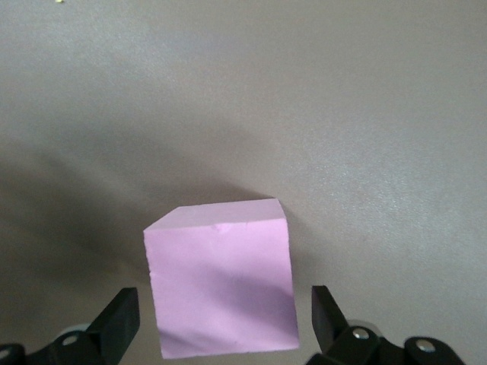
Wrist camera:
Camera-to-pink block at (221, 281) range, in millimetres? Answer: Roughly 126 millimeters from the viewpoint.
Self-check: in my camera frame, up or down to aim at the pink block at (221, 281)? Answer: It's up.
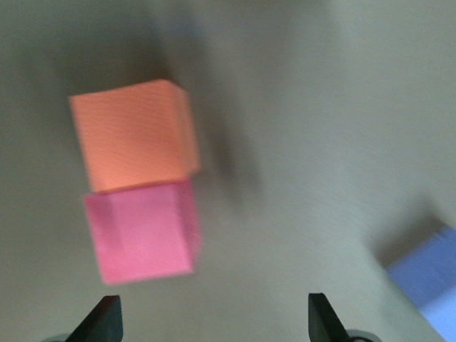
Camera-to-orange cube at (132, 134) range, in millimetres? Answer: Roughly 186 millimeters from the viewpoint.
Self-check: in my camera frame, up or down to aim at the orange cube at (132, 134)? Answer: It's up.
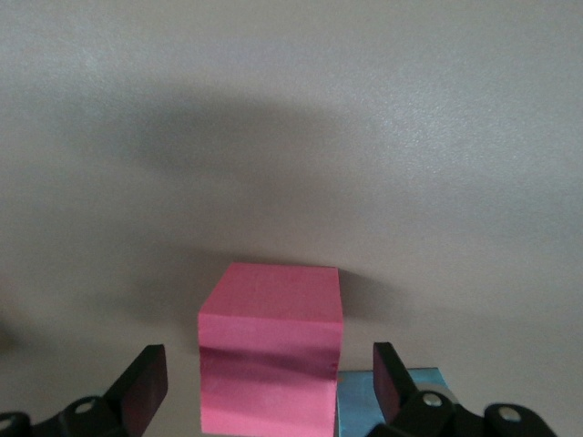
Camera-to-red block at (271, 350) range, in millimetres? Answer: Roughly 144 millimeters from the viewpoint.
